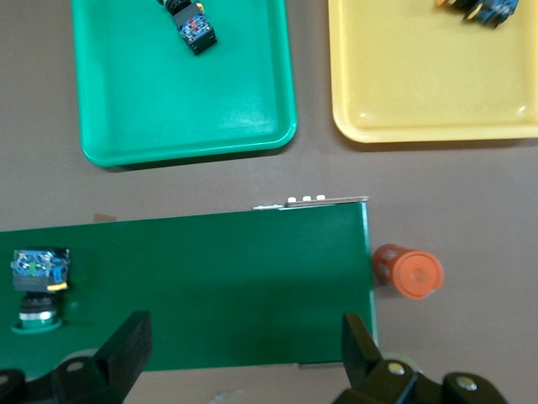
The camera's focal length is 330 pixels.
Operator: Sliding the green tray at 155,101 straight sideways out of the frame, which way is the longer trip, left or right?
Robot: right
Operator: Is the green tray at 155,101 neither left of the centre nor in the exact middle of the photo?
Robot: no
